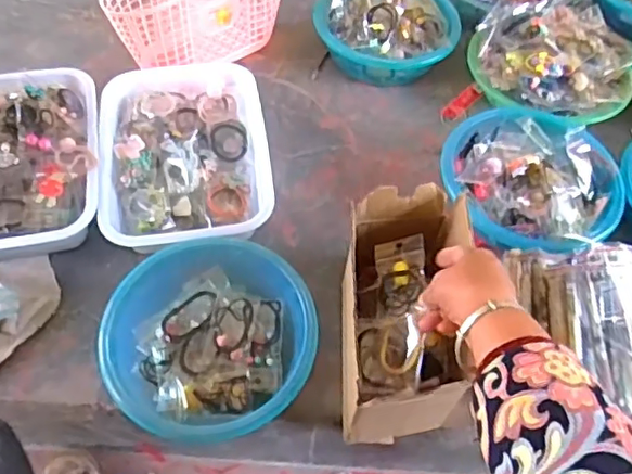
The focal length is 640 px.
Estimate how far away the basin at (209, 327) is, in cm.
69.5
